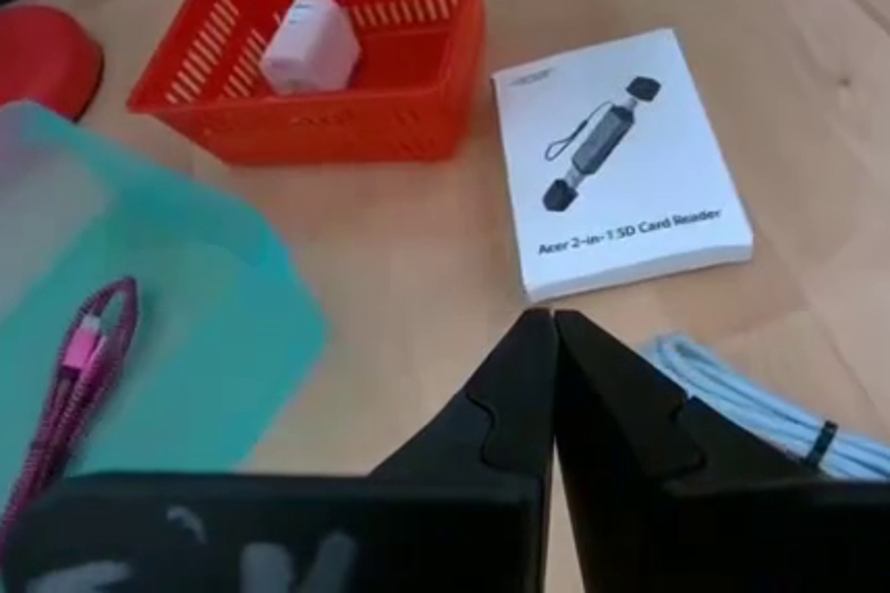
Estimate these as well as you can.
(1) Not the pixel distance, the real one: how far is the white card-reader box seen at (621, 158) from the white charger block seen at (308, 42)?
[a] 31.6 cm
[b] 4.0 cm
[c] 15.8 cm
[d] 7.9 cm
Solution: c
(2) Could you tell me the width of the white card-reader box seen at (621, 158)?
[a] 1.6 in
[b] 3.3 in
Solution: b
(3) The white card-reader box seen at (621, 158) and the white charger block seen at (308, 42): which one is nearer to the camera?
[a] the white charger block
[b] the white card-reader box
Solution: b
